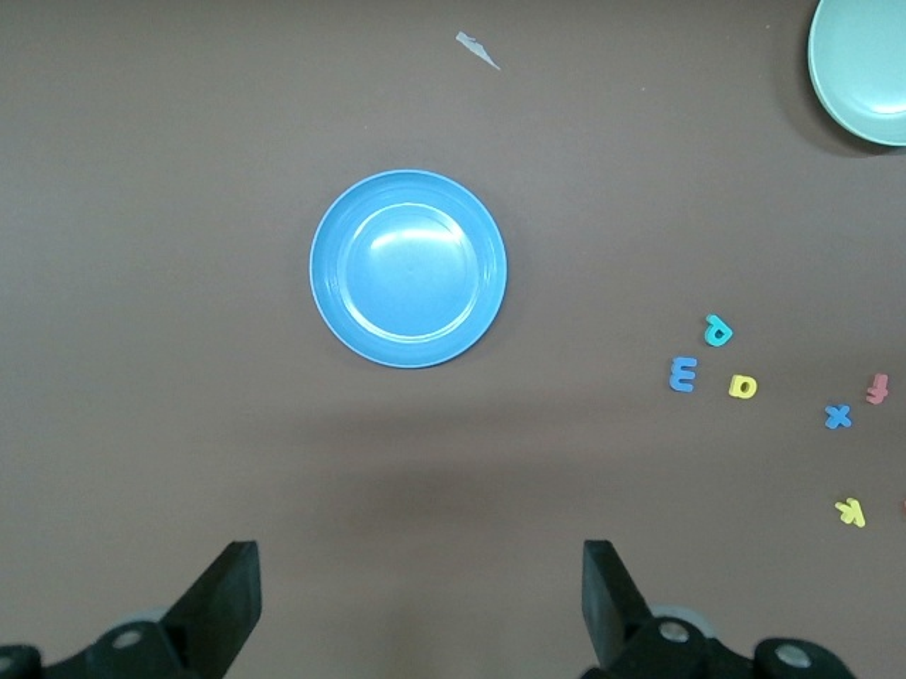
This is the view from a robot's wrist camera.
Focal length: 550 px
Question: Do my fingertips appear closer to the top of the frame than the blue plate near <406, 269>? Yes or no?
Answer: no

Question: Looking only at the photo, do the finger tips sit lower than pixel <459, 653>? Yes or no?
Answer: no

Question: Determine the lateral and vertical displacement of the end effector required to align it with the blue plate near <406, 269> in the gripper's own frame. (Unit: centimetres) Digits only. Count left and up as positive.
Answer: +4.2, +10.5

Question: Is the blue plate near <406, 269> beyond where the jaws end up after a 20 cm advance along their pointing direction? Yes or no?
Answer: yes

